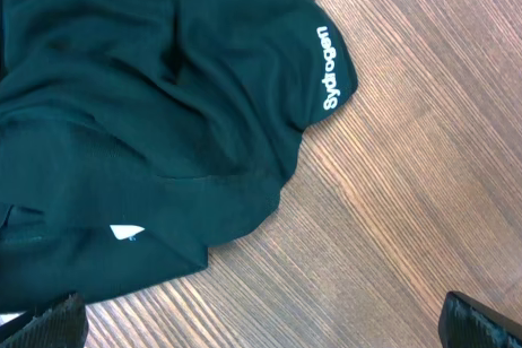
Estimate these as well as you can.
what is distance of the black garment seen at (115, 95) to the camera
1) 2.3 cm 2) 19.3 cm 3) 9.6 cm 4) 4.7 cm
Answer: 2)
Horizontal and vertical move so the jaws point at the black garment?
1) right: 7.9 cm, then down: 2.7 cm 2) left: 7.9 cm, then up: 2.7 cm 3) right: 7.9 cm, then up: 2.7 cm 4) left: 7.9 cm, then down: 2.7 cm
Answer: 2)
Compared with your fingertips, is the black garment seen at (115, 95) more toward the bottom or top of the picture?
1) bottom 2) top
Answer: 2)
